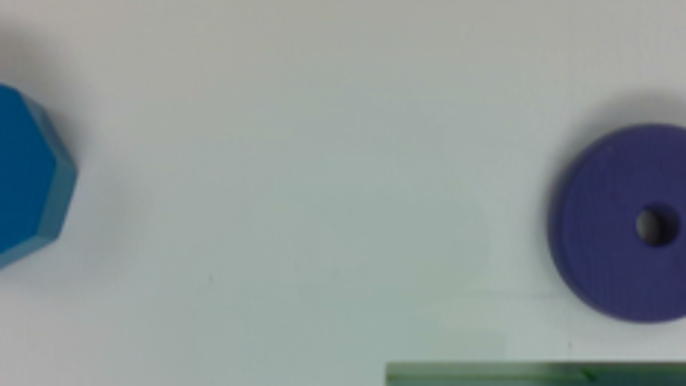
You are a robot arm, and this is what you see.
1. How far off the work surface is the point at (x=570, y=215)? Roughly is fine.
It's 17 millimeters up.
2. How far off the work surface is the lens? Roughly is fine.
It's 364 millimeters up.
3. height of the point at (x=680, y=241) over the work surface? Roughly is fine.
Its height is 17 millimeters.
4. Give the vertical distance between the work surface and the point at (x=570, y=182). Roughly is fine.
It's 16 millimeters up.
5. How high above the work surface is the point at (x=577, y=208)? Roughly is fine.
It's 17 millimeters up.
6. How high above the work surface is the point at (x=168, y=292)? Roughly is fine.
It's 0 millimeters up.
